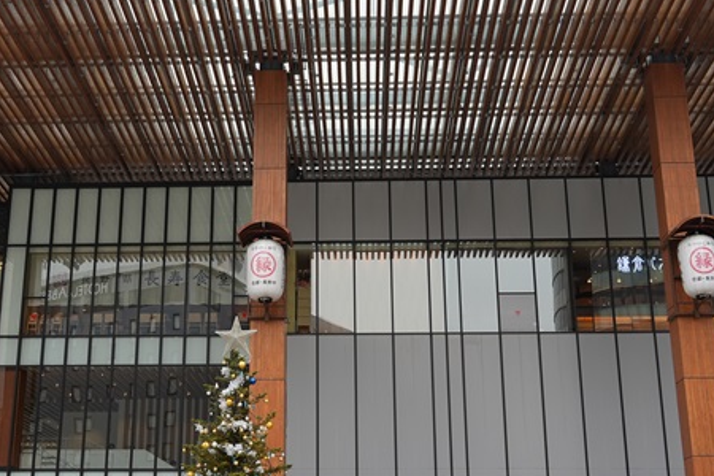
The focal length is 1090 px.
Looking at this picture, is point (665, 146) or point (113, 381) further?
point (113, 381)

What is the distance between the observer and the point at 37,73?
64.4ft

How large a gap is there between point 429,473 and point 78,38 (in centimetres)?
1165

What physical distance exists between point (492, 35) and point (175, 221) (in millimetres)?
9785

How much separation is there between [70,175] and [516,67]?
1103 centimetres

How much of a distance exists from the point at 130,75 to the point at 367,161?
6572 mm

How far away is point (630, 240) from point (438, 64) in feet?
24.9

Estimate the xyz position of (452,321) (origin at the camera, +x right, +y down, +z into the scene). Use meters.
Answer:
(2.09, 1.81, 24.32)

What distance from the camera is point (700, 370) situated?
60.6ft

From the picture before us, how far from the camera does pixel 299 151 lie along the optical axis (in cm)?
2402

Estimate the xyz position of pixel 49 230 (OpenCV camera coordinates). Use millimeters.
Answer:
(-7189, -161, 25250)

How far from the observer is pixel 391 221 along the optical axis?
2501 cm

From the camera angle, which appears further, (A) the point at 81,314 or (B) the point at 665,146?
(A) the point at 81,314

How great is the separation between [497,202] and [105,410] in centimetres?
993

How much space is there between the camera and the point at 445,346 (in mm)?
24198

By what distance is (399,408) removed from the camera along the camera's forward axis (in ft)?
78.2

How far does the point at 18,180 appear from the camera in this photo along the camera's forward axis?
25192mm

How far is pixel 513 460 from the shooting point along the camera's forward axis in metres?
23.5

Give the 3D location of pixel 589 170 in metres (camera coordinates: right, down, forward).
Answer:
(5.29, -1.55, 25.23)

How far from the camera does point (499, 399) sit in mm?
23862

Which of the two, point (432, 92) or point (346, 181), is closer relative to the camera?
point (432, 92)
